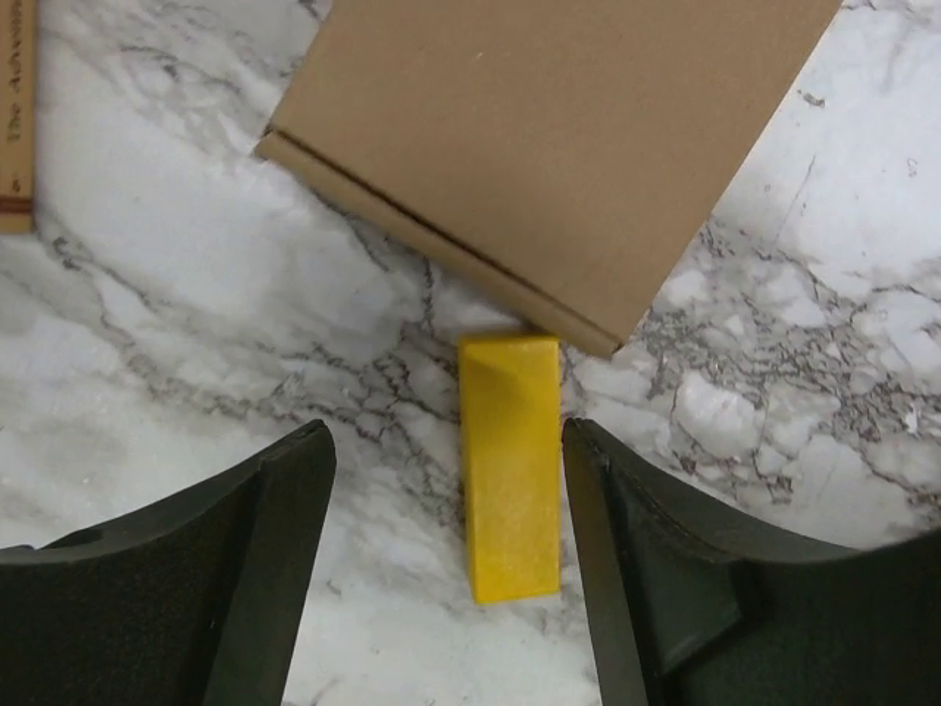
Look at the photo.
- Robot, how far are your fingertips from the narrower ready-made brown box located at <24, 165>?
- about 0.127 meters
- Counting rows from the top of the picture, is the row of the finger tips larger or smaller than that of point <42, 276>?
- larger
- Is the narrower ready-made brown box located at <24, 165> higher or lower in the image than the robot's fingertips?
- higher
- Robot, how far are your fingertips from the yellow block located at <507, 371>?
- about 0.031 meters
